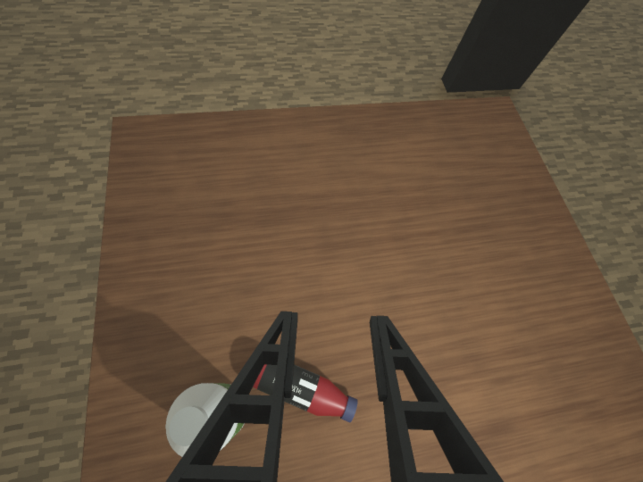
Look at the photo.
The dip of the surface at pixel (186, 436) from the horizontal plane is 0 deg.
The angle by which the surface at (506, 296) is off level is 0 deg.
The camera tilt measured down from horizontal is 66 deg.
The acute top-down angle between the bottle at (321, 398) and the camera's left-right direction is 22 deg.
